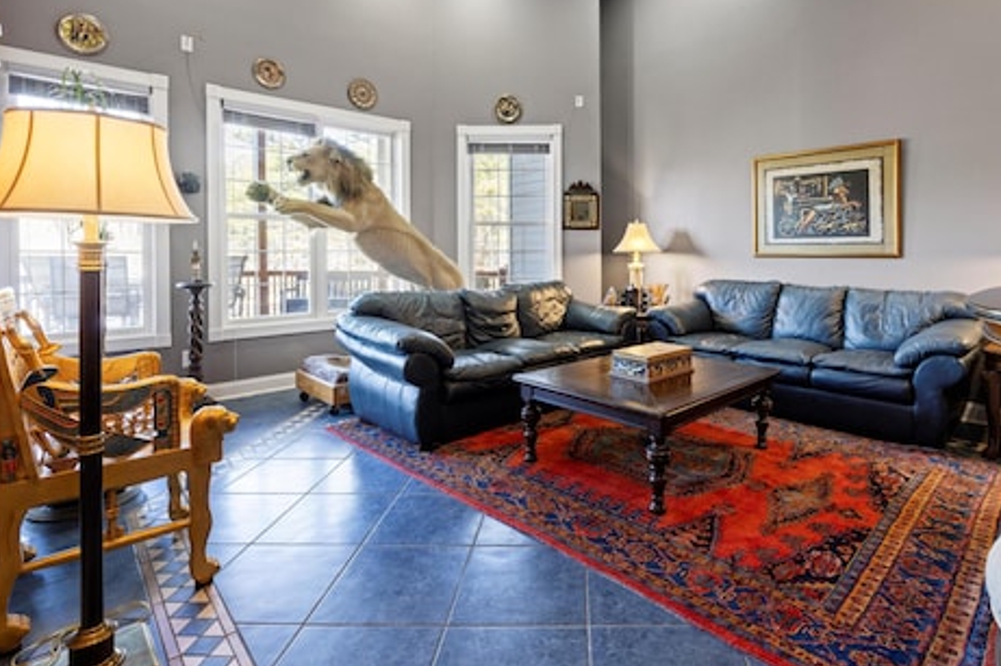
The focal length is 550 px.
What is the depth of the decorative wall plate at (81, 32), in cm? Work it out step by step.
Endpoints: (56, 34), (108, 34)
Physical size ≈ 35.5 cm
Size in the image = 108 − 56 = 52 px
Distance from the camera = focal length × physical size / size in the image = 550 × 35.5 / 52 = 375.5 cm
